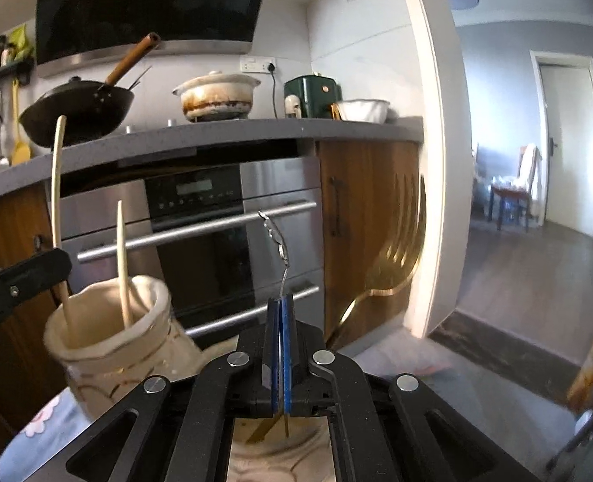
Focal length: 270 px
Of the two, pixel column 284, row 22 and the grey counter at column 194, row 135, the farther is pixel column 284, row 22.
In this image, the depth of the wok at column 76, row 113 is roughly 42 cm.
A straight line from the grey counter at column 194, row 135 to the steel oven at column 203, row 231 would be 17 cm long.
The direct distance between the wok at column 76, row 113 and pixel column 323, row 116 works out to 88 cm.
Comparing how far pixel column 425, row 168 and the steel oven at column 203, row 231 are from the camera, the farther is pixel column 425, row 168.
